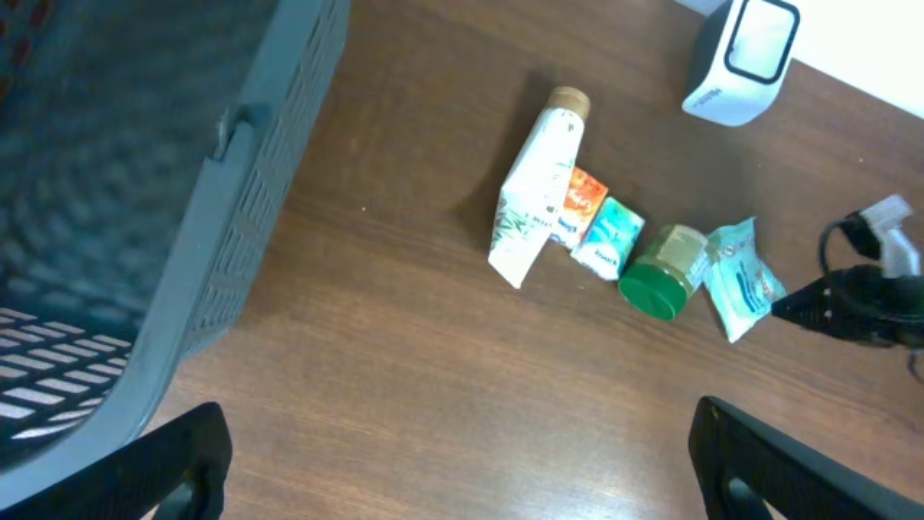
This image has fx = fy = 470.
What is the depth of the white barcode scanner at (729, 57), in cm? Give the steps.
Physical size ≈ 10.1 cm
Opposite edges: (695, 49), (785, 70)
Size in the image = √((785 − 695)² + (70 − 49)²) = 92 px
Distance = focal length × physical size ÷ size in the image = 470 × 10.1 ÷ 92 = 51.6 cm
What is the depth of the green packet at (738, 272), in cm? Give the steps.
Physical size ≈ 11.1 cm
Opposite edges: (720, 229), (758, 319)
Size in the image = √((758 − 720)² + (319 − 229)²) = 98 px
Distance = focal length × physical size ÷ size in the image = 470 × 11.1 ÷ 98 = 53.2 cm
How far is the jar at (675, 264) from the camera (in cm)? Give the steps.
Physical size ≈ 10.0 cm
Opposite edges: (638, 308), (702, 234)
Size in the image = √((702 − 638)² + (308 − 234)²) = 98 px
Distance = focal length × physical size ÷ size in the image = 470 × 10.0 ÷ 98 = 48.0 cm
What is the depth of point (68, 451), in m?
0.184
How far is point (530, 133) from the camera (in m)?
0.522
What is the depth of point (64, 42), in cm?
42.5
